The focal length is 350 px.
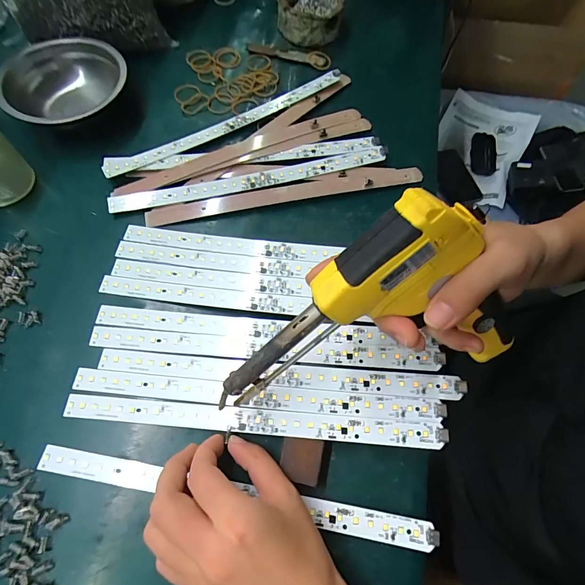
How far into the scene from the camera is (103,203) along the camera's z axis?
35.5cm

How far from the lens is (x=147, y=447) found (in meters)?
0.270

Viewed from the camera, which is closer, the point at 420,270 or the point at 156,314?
the point at 420,270

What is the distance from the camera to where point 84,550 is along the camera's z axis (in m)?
0.243

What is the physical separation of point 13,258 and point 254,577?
0.330m

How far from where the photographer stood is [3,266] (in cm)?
32.2

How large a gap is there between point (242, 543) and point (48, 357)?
221 mm

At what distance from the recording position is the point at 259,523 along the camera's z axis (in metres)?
0.197

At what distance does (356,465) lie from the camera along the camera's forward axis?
268 millimetres

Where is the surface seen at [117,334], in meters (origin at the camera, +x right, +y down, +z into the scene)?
(-0.150, 0.036, 0.303)

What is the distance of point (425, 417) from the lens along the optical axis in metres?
0.250

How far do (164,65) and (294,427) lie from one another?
1.519 feet

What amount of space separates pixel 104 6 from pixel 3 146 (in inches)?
8.34

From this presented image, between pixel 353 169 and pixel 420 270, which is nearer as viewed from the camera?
pixel 420 270

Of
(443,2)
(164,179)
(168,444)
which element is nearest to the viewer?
(168,444)

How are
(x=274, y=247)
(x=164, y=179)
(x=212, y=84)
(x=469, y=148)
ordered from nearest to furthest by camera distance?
(x=274, y=247) < (x=164, y=179) < (x=212, y=84) < (x=469, y=148)

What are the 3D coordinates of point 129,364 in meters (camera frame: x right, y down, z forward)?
(-0.135, 0.060, 0.292)

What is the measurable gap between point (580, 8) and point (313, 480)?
4.974 ft

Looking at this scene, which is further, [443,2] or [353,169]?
[443,2]

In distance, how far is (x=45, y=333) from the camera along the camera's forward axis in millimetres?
303

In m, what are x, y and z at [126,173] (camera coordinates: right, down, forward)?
(-0.173, -0.125, 0.369)

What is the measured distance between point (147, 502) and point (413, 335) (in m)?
0.221

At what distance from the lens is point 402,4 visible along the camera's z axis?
19.80 inches
